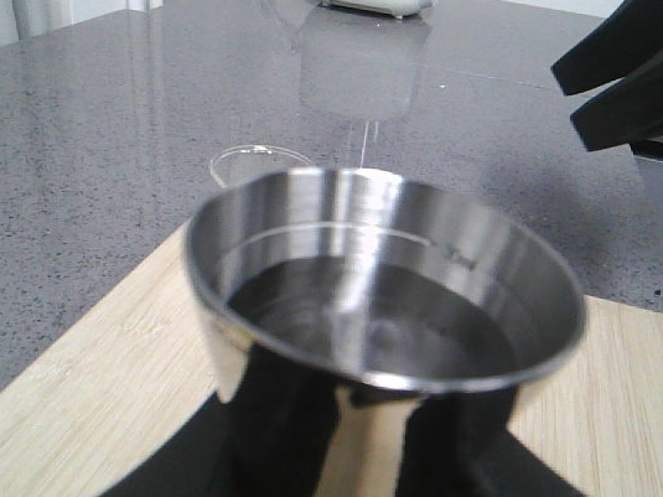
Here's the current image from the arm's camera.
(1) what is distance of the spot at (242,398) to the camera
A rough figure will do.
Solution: Roughly 7 centimetres from the viewpoint.
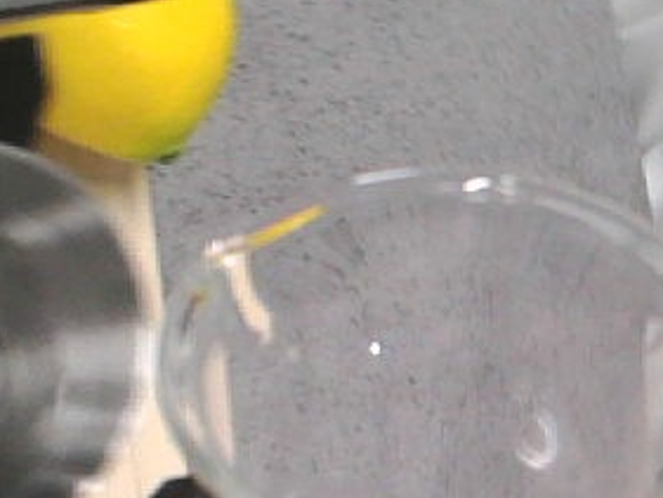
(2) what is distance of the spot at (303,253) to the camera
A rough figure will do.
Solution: Roughly 11 centimetres from the viewpoint.
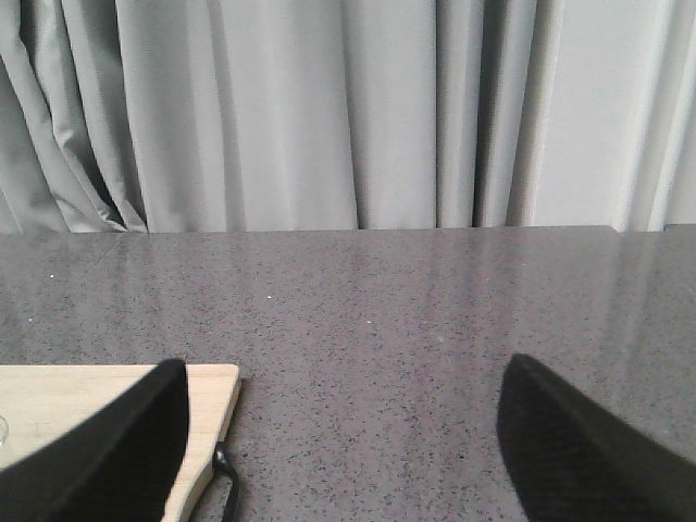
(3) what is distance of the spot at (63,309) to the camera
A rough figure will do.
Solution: Roughly 56 centimetres from the viewpoint.
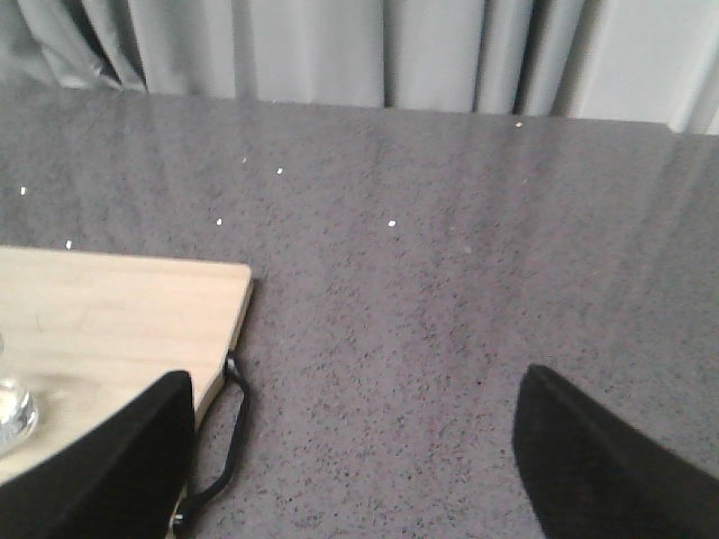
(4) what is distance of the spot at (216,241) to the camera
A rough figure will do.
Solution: Roughly 46 centimetres from the viewpoint.
